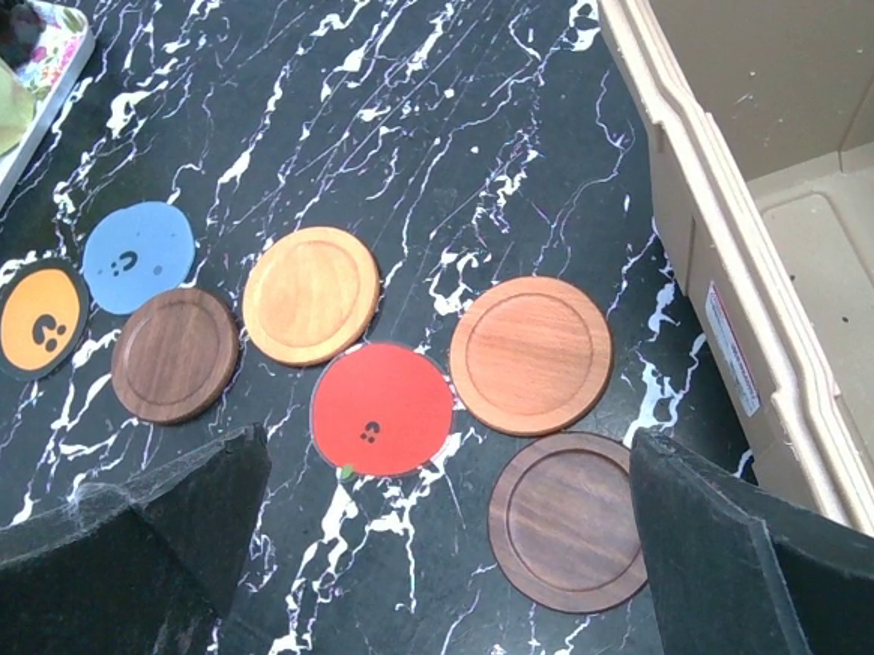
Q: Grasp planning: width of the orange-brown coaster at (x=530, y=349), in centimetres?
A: 8.8
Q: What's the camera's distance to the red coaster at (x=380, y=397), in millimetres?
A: 373
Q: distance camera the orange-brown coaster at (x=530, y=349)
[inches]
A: 14.0
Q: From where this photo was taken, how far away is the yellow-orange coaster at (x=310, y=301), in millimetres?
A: 397
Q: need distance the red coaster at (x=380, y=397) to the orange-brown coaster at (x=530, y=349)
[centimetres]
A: 9.0
